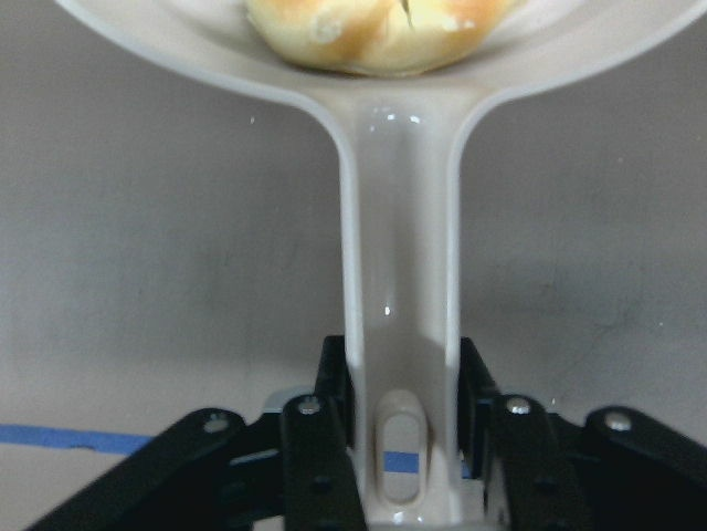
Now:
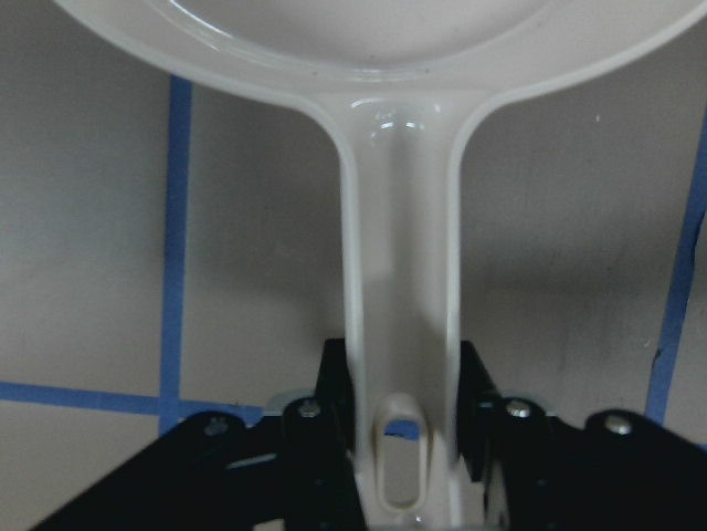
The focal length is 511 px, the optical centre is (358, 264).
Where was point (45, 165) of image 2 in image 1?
out of view
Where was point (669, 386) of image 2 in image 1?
hidden
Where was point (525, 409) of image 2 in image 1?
on the gripper
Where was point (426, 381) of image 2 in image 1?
moved
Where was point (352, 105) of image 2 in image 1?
moved
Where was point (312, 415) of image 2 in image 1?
on the gripper
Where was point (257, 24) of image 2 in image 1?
out of view
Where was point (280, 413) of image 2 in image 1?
on the gripper
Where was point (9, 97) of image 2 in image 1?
out of view
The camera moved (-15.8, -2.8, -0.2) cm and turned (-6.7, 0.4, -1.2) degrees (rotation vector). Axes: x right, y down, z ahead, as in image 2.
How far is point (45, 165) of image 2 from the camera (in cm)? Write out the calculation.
Same point in image 1: out of view, so can't triangulate
Estimated depth ≈ 23.7 cm
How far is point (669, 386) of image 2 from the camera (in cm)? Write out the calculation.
Same point in image 1: hidden, so can't triangulate
Estimated depth ≈ 24.1 cm
